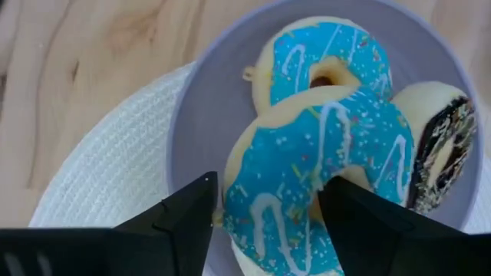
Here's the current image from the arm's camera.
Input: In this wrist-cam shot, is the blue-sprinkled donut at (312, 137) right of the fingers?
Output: Yes
